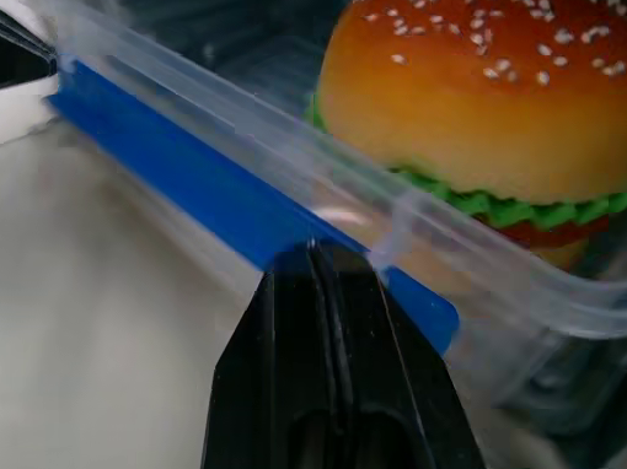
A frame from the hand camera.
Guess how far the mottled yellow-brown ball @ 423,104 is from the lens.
This image doesn't seem to have a mottled yellow-brown ball in it.
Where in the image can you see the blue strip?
183,177
